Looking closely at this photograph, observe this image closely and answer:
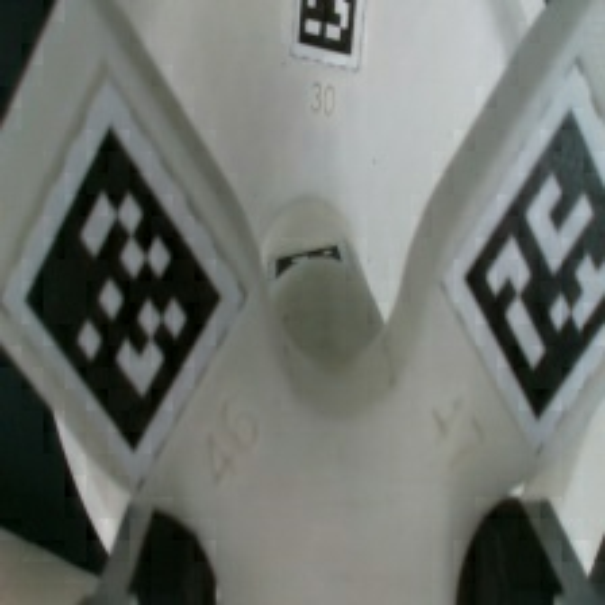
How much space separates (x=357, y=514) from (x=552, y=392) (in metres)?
0.03

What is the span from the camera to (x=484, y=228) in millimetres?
60

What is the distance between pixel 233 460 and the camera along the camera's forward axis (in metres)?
0.07

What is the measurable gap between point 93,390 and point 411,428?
4.9 centimetres

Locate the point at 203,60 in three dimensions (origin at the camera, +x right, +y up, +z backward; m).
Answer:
(-0.039, 0.050, -0.161)

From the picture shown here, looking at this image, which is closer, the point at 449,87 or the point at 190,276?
the point at 190,276

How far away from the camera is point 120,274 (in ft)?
0.20

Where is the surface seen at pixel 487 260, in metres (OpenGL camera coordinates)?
(0.026, 0.003, -0.061)

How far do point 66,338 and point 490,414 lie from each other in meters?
0.06

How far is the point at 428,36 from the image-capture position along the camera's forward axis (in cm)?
16.3

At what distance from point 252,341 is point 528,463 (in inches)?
1.78

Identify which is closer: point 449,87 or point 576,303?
point 576,303

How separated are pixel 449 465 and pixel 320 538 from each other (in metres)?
0.02

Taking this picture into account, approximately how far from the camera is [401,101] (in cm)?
16.7

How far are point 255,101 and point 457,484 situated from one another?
0.12m

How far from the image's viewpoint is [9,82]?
0.522 ft

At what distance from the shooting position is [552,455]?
0.07 metres

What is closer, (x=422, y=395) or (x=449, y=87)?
(x=422, y=395)

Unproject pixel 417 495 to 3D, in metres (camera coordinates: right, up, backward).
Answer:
(0.018, -0.018, -0.071)

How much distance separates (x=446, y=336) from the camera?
0.06m

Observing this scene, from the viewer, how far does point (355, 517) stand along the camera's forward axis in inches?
2.83
